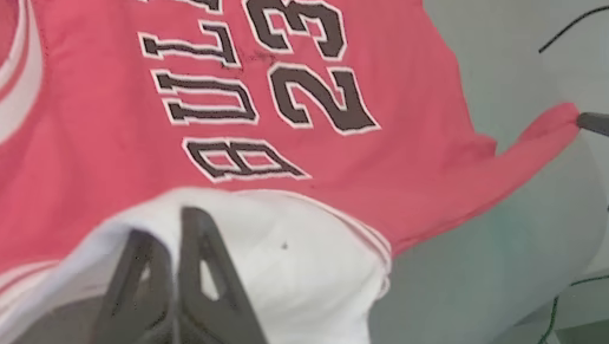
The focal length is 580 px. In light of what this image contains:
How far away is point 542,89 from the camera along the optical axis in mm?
659

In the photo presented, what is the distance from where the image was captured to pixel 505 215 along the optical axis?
1.607ft

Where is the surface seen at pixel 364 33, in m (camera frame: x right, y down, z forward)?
(0.038, -0.091, 0.400)

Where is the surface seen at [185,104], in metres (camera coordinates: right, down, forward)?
(-0.055, -0.032, 0.266)

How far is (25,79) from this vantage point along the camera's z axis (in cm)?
19.2

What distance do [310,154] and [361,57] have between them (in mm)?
99

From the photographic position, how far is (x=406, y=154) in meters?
0.39

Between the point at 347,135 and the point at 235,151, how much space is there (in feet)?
0.30

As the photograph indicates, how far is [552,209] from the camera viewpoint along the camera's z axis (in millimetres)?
582

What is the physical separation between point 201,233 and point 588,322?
1.05 meters

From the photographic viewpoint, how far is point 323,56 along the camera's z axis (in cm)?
36.0

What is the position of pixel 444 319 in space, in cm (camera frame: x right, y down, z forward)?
(8.5, 9.3, 39.0)

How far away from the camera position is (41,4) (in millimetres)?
226

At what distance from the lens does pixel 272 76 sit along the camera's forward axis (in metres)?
0.32

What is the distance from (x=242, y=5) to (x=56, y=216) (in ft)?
0.60

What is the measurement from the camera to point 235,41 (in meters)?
0.31
